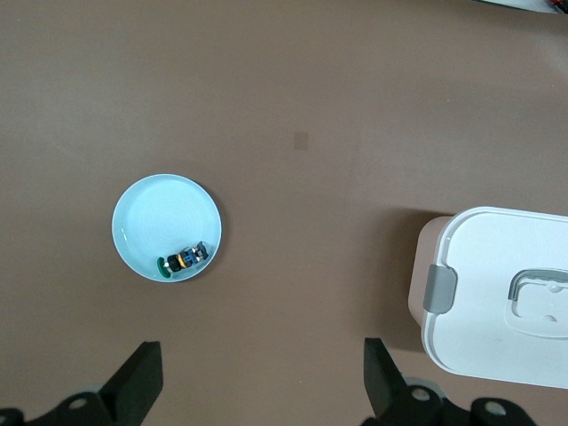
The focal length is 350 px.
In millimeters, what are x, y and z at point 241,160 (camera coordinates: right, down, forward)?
(-77, -97, 592)

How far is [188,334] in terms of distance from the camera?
61.3 centimetres

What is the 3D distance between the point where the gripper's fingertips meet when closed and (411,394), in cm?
7.7

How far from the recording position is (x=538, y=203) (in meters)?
0.606

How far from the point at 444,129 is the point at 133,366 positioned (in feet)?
2.000

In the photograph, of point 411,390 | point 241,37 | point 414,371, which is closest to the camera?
point 411,390

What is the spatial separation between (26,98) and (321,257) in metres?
0.573

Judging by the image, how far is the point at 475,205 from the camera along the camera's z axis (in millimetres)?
605

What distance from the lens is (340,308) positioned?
0.615 meters

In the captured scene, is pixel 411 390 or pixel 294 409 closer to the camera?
pixel 411 390

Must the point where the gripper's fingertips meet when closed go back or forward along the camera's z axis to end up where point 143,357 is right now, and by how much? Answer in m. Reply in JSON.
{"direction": "back", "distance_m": 0.032}

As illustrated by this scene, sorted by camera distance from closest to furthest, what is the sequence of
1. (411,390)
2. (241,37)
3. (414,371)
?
(411,390), (241,37), (414,371)

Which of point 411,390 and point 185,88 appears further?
point 185,88

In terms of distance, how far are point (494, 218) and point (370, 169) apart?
0.210 metres

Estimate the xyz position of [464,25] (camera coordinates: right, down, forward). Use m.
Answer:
(0.303, -0.326, 0.581)

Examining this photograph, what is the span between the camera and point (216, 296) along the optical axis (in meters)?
0.609

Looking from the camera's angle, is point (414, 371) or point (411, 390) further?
point (414, 371)

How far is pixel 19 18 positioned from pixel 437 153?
0.737 meters

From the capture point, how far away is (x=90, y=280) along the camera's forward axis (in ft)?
1.977

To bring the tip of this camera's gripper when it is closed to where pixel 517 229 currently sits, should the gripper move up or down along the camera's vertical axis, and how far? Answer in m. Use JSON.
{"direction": "up", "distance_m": 0.045}

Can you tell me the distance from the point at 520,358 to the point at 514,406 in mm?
476

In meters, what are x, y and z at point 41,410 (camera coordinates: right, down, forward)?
(-0.444, 0.351, 0.619)

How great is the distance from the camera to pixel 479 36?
22.93 inches

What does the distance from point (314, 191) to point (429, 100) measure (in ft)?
0.829

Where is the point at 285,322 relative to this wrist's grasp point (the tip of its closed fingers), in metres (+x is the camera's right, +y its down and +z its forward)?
(0.008, 0.127, 0.450)

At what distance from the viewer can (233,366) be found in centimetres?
62.0

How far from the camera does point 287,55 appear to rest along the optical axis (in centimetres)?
57.9
